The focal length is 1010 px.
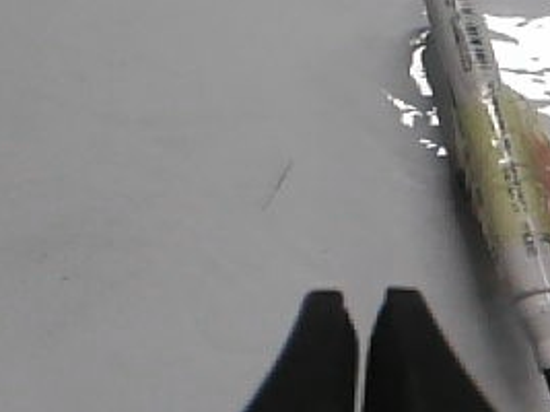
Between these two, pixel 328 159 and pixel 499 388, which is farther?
pixel 328 159

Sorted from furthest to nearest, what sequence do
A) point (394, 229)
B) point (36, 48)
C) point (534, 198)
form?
point (36, 48), point (394, 229), point (534, 198)

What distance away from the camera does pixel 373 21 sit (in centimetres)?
32.1

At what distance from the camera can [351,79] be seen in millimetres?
315

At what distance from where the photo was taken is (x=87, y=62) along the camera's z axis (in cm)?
33.0

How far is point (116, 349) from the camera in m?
0.296

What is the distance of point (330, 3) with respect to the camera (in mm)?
326

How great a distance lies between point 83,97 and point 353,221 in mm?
96

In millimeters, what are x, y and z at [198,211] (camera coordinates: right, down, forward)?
(-22, 1, 307)

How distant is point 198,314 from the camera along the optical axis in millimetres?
296

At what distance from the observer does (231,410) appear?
285mm

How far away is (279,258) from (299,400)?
0.682 feet

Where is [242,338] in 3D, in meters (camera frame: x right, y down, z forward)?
(-0.009, 0.036, 0.292)

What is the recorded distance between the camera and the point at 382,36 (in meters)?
0.319

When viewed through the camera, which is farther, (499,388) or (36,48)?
(36,48)

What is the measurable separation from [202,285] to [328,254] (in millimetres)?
37

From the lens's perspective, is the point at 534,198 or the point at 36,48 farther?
the point at 36,48

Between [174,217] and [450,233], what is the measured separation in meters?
0.082

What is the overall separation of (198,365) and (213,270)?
27mm

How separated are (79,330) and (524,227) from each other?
0.128m

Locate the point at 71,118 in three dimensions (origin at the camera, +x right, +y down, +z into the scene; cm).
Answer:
(-6.4, -2.8, 32.4)

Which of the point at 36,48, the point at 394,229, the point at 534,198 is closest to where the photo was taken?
the point at 534,198

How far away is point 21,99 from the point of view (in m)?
0.329
